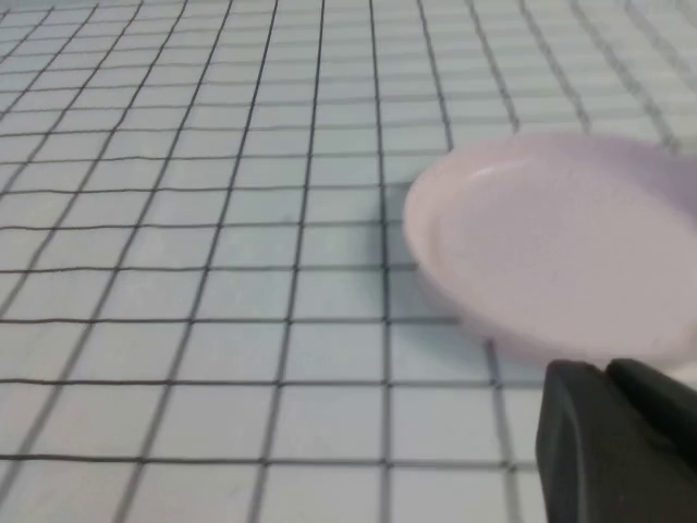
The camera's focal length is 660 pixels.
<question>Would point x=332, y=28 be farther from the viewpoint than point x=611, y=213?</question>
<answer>yes</answer>
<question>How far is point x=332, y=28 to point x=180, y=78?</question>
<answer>17.0 cm</answer>
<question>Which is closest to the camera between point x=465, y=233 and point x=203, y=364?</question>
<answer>point x=203, y=364</answer>
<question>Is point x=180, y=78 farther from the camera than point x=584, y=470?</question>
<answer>yes</answer>
